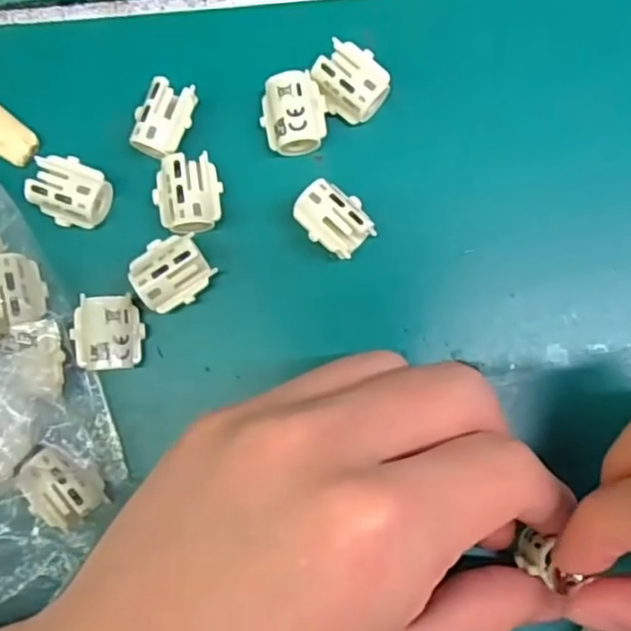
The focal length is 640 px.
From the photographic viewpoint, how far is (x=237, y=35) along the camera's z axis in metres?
0.206

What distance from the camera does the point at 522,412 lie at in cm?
19.6

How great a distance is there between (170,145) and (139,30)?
0.150ft

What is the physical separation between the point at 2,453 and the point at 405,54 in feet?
0.551

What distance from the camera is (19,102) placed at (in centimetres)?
20.3

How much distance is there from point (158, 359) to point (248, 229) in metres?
0.049

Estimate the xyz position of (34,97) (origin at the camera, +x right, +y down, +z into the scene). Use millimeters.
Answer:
(-89, -69, 204)

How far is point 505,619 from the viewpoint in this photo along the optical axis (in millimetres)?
168

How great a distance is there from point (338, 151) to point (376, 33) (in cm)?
4.0

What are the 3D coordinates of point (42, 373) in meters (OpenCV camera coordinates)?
(-0.078, 0.017, 0.184)

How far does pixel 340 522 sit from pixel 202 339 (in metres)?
0.096

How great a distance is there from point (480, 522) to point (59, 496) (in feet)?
0.381

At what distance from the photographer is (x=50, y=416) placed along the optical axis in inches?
7.29

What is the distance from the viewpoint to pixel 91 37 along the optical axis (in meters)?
0.207

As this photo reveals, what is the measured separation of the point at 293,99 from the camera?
192 millimetres

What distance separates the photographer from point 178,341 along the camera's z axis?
0.200 m

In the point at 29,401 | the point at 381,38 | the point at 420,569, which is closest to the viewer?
the point at 420,569

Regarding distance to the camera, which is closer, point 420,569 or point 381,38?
point 420,569

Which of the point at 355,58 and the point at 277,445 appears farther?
the point at 355,58

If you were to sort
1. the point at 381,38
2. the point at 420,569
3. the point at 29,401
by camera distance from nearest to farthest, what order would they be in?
1. the point at 420,569
2. the point at 29,401
3. the point at 381,38

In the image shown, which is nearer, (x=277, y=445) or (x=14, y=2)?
(x=277, y=445)

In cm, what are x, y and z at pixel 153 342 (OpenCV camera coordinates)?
(-5.0, 0.8, 19.9)

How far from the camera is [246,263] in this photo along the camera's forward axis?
203mm
